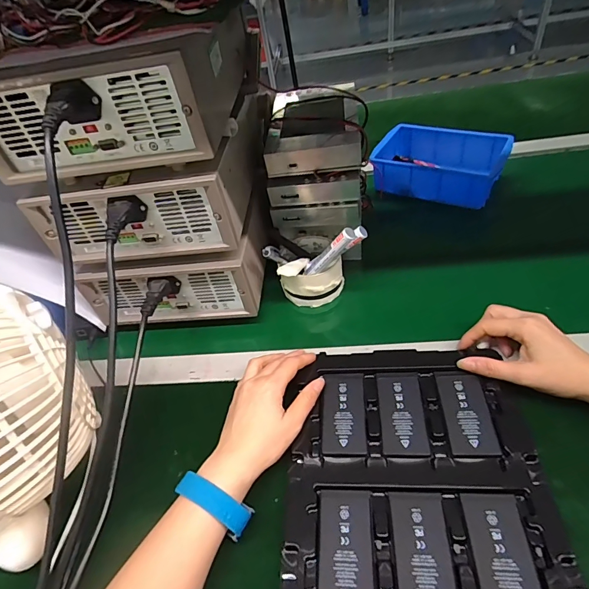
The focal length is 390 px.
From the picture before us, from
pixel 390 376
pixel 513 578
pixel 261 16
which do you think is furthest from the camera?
pixel 261 16

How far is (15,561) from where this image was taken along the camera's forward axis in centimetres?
31.9

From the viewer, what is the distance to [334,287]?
50.5 centimetres

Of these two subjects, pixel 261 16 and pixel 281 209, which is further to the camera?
pixel 261 16

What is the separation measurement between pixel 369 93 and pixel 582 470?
8.694 ft

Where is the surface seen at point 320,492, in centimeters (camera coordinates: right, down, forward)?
(2.4, 17.7, 34.8)

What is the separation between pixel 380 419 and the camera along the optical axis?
0.383 meters

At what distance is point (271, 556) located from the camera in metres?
0.326

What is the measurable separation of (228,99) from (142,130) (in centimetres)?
12.0

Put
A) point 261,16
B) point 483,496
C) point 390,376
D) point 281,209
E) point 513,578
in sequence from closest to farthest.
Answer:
point 513,578 → point 483,496 → point 390,376 → point 281,209 → point 261,16

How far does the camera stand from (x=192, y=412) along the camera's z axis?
43.2cm

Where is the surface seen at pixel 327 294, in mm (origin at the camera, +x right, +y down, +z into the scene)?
(42, 0, 503)

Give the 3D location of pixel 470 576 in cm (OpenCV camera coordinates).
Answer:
(13.1, 21.1, 29.0)

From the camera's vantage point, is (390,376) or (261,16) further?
(261,16)

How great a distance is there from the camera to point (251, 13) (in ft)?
7.561

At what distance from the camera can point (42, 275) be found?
50.2 cm

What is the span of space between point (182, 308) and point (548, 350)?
1.337 feet

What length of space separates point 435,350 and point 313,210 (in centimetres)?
23.7

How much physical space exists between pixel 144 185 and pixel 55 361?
0.180 metres

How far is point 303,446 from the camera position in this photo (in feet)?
1.239

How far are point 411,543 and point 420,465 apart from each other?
0.210 feet

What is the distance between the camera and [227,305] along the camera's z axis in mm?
494

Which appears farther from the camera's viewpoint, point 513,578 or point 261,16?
point 261,16
